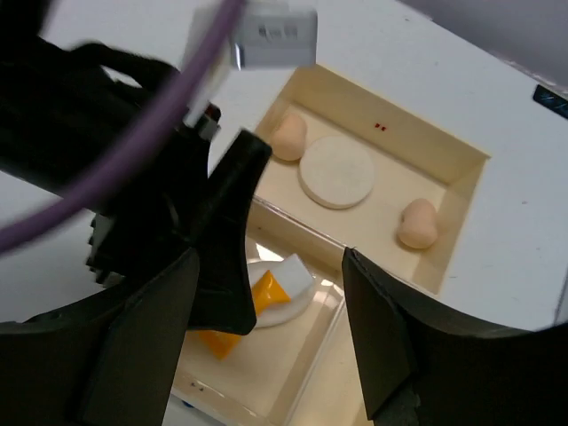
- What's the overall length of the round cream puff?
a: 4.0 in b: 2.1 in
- b
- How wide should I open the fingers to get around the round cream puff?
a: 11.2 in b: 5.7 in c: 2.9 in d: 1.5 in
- d
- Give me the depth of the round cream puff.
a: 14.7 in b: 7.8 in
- a
